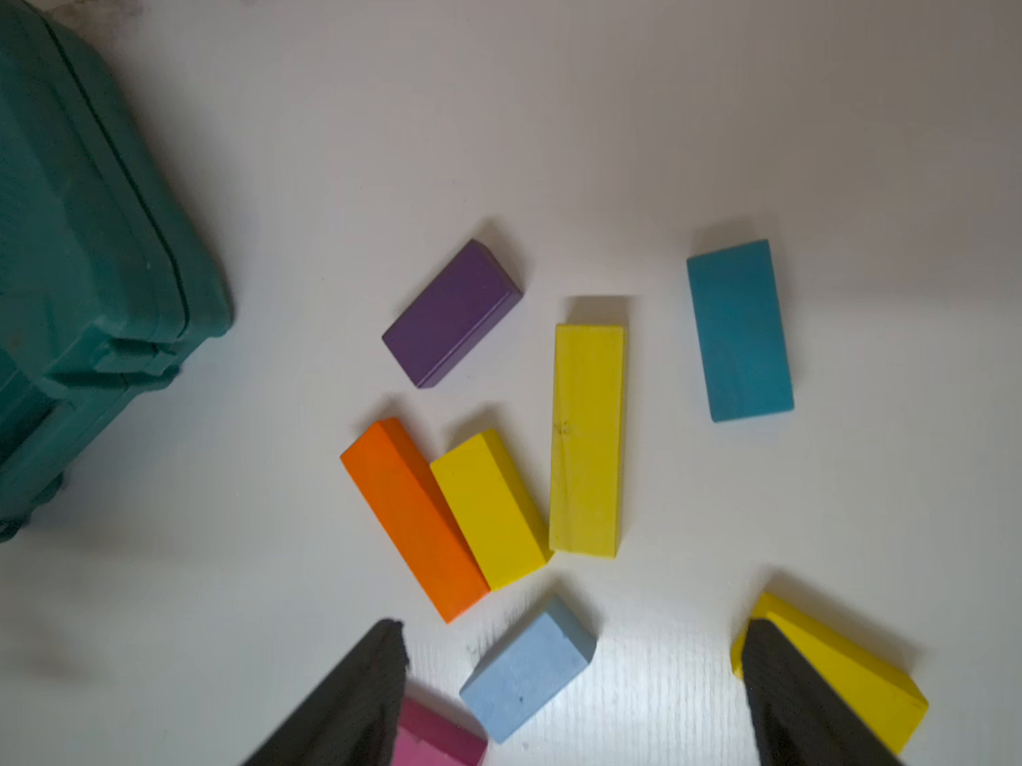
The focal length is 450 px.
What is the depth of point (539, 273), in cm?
20.1
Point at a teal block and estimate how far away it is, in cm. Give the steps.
Pixel: (741, 331)
Opposite edges: (698, 338), (782, 324)
Size in pixels = sqrt((782 - 698)^2 + (338 - 324)^2) = 85 px
Actual size ≈ 3.0 cm
Depth = focal length * actual size / size in pixels = 450 * 3.0 / 85 = 15.9 cm
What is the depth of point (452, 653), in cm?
22.1
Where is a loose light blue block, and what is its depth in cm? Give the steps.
Pixel: (528, 668)
Opposite edges: (474, 715), (579, 619)
Size in pixels = sqrt((579 - 474)^2 + (715 - 619)^2) = 142 px
Actual size ≈ 6.5 cm
Depth = focal length * actual size / size in pixels = 450 * 6.5 / 142 = 20.6 cm
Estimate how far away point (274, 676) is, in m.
0.24
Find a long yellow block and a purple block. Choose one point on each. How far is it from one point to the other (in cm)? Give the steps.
Long yellow block: pixel (587, 439), depth ≈ 18.8 cm
Purple block: pixel (452, 314), depth ≈ 19.8 cm
Gap in the image plane ≈ 7.7 cm
Depth gap = 19.8 - 18.8 = 1.0 cm
Straight-line distance = sqrt(gap in the image plane^2 + depth gap^2) = sqrt(7.7^2 + 1.0^2) = 7.8 cm
